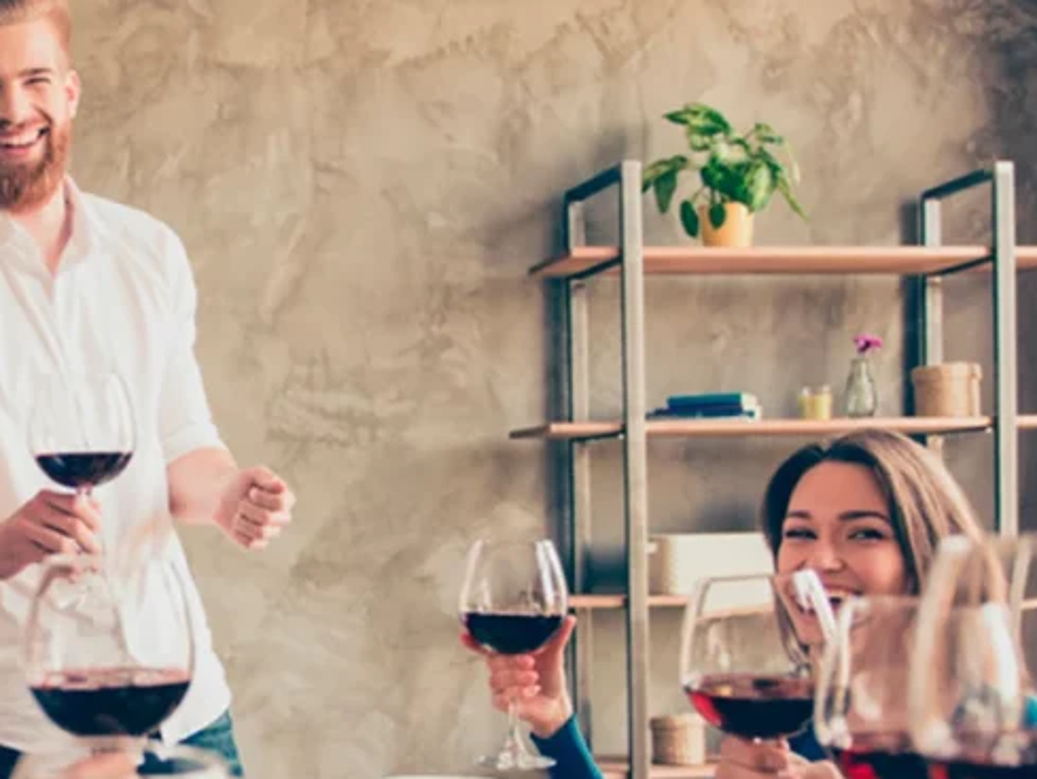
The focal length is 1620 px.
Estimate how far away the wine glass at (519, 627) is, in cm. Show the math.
Endpoints: (513, 536), (513, 772)
Actual size ~ 24.4 cm
Apparent size = 772 - 536 = 236 px
Distance from the camera = focal length * actual size / apparent size = 1620 * 24.4 / 236 = 167.5 cm
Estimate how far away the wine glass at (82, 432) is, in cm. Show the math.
Endpoints: (82, 372), (82, 494)
Actual size ~ 13.7 cm
Apparent size = 494 - 372 = 122 px
Distance from the camera = focal length * actual size / apparent size = 1620 * 13.7 / 122 = 181.9 cm
